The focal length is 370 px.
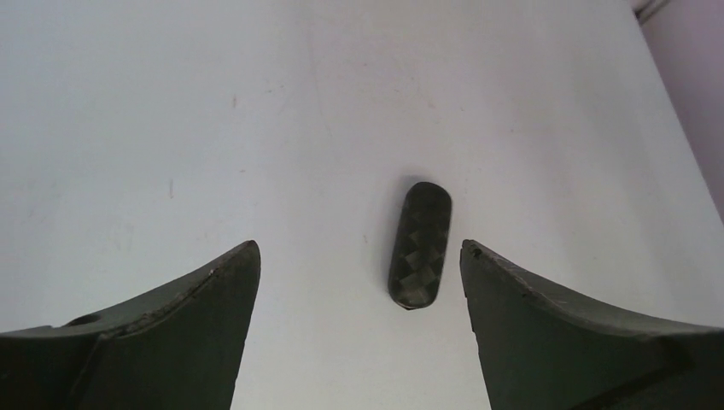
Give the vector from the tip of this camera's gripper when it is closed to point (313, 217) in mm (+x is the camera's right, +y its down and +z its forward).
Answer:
(-61, -4, 309)

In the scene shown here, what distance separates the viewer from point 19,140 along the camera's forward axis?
1.343ft

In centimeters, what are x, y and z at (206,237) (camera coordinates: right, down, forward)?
(-18.2, 3.6, 42.2)

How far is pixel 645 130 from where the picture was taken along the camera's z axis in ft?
2.111

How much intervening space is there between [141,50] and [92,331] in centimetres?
53.3

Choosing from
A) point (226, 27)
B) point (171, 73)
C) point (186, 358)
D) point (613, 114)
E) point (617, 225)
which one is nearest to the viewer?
point (186, 358)

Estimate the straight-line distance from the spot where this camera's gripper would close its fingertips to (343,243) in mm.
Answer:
310

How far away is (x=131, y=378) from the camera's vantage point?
0.218 feet

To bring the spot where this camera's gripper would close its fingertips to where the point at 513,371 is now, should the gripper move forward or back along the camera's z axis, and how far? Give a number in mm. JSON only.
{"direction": "back", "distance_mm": 52}

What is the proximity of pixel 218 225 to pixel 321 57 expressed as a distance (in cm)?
28.4

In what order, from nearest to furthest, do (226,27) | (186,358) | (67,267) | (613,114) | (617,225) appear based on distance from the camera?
(186,358), (67,267), (226,27), (617,225), (613,114)

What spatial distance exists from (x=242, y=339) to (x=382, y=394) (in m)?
0.338

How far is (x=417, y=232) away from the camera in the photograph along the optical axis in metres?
0.444

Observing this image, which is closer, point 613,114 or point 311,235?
point 311,235

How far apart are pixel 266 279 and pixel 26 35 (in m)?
0.423

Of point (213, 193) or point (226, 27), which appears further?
point (226, 27)

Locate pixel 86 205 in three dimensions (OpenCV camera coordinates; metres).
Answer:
(-0.308, -0.001, 0.404)

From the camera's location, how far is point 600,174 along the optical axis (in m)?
0.588

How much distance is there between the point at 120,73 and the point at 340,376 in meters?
0.460

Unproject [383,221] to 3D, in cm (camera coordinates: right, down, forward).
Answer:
(2.6, 2.0, 47.8)

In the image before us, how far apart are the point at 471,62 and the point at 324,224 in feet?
1.219

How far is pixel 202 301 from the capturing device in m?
0.095

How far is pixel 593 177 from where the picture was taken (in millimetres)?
583

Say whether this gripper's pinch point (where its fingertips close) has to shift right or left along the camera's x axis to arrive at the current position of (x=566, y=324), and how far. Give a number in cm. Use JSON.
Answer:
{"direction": "right", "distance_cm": 4.1}

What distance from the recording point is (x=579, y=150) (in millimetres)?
593

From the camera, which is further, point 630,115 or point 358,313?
point 630,115

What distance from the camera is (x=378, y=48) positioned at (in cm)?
56.6
